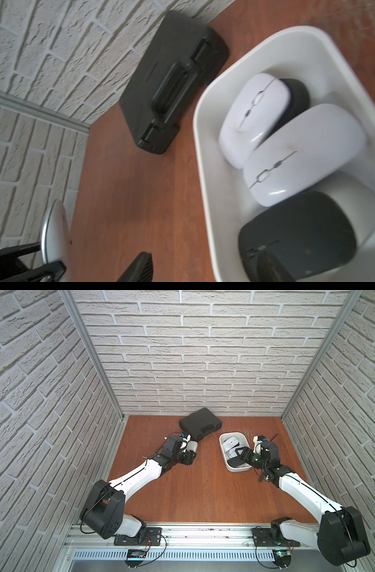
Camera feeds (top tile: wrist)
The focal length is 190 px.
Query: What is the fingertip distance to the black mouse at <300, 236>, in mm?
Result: About 94 mm from the black mouse at <300, 236>.
